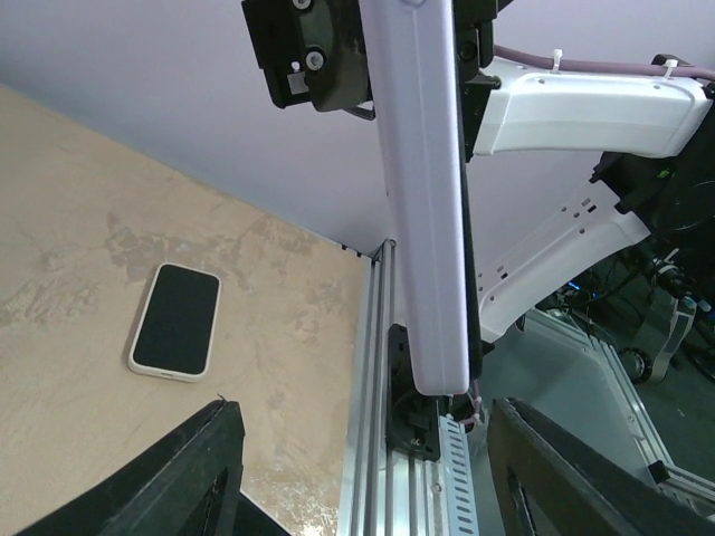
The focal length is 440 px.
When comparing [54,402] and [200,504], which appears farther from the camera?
[54,402]

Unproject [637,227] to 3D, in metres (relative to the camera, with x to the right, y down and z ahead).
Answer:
(0.251, -0.038, 0.390)

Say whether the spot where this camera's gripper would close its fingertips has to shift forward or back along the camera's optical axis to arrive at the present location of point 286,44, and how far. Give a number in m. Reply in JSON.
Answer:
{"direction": "forward", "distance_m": 0.088}

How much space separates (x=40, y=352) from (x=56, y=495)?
0.130 meters

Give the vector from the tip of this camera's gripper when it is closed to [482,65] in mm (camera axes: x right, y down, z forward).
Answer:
(53, -124, 97)

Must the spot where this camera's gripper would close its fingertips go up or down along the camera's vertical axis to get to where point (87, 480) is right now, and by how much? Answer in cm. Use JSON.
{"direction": "down", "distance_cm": 13.2}

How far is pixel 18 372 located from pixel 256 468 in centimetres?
22.2

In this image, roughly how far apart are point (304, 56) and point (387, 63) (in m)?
0.114

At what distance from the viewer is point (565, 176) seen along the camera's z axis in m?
0.739

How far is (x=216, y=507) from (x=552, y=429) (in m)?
0.063

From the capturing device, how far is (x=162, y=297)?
48.2cm

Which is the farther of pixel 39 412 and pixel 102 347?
pixel 102 347

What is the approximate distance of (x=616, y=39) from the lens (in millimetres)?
609

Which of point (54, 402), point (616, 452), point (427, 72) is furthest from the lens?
point (616, 452)

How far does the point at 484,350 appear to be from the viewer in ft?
1.642

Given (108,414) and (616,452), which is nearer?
(108,414)

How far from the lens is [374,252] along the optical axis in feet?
2.709

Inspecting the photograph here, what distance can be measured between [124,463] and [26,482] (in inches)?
2.55

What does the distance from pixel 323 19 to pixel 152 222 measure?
48.6cm

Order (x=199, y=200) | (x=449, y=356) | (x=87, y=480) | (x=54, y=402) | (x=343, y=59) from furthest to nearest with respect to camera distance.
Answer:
(x=199, y=200)
(x=54, y=402)
(x=87, y=480)
(x=343, y=59)
(x=449, y=356)

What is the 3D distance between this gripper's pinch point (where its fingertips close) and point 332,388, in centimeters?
44.2

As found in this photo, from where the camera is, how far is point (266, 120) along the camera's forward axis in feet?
2.270

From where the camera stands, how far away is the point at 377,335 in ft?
2.065

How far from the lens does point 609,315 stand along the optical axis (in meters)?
2.668

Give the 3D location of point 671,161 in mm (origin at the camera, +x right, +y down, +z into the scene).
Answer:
(256, -88, 353)

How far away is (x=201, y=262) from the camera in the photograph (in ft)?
1.842

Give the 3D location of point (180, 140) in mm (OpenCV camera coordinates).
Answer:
(-294, -213, 715)
